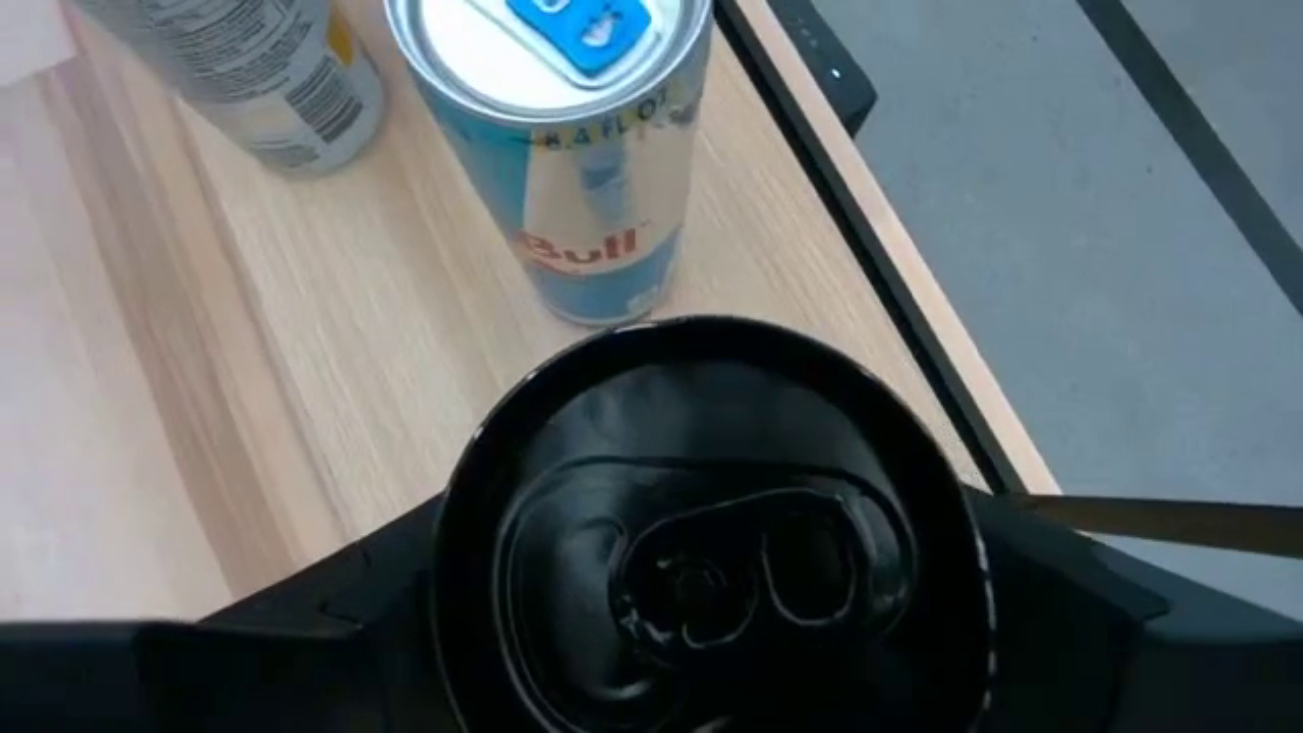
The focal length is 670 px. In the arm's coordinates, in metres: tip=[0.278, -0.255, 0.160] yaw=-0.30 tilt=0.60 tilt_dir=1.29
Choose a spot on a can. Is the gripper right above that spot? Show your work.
Can: at (558, 80)
Going straight down, the gripper lands at: (678, 512)
Error right in the picture ~ -0.024 m
Error up in the picture ~ 0.061 m
Picture right, in the arm's axes = (cos(yaw), sin(yaw)) = (cos(-0.30), sin(-0.30)) = (0.955, -0.296)
Picture up, in the arm's axes = (-sin(yaw), cos(yaw)) = (0.296, 0.955)
Move = error right * picture right + error up * picture up = -0.024 * (0.955, -0.296) + 0.061 * (0.296, 0.955) = (-0.005, 0.065) m
New position = tip + move = (0.278, -0.255) + (-0.005, 0.065) = (0.273, -0.190) m
Length of the move = sqrt((-0.005)**2 + 0.065**2) = 0.065 m
Lined up (within 0.02 m)? 0.065 >= 0.02, so no
